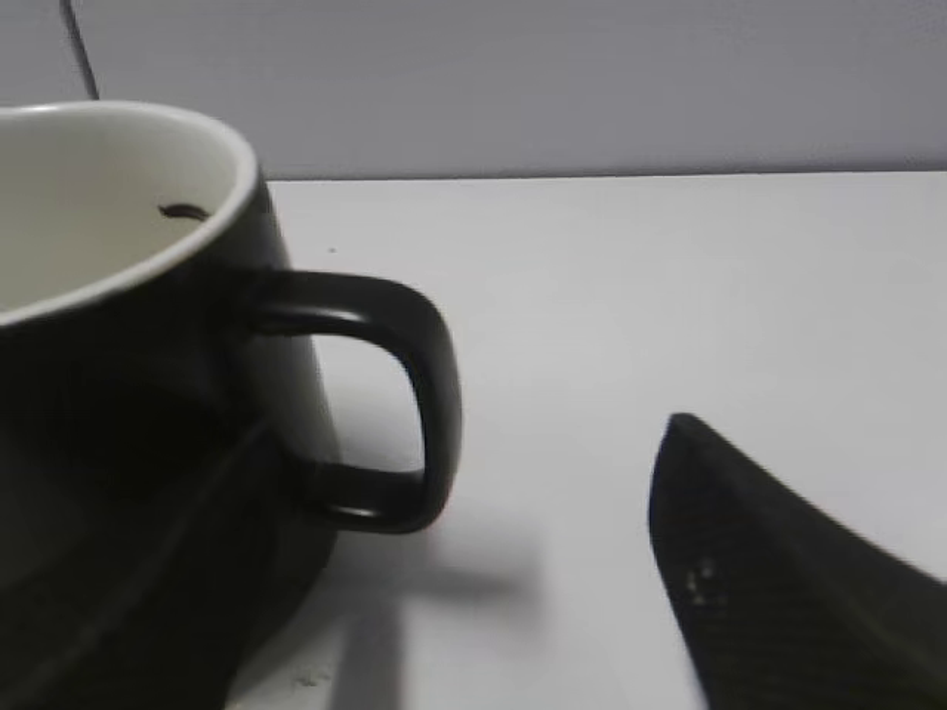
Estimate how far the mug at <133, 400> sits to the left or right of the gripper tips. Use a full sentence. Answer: The left/right displacement of the mug at <133, 400> relative to the tool tip is 46 mm left.
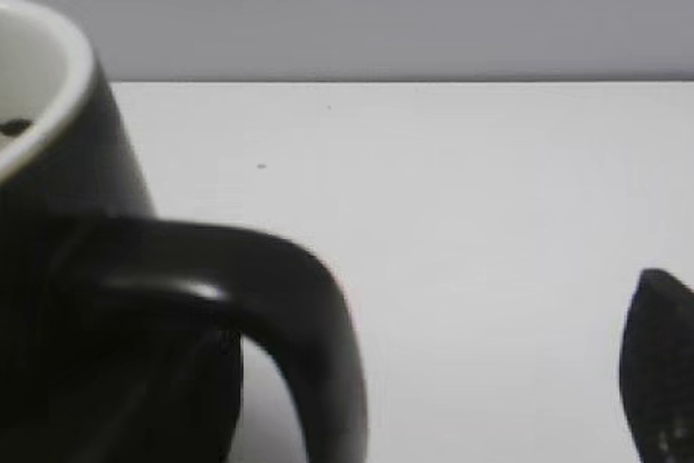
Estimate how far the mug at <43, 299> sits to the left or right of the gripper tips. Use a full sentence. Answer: The left/right displacement of the mug at <43, 299> relative to the tool tip is 42 mm left.
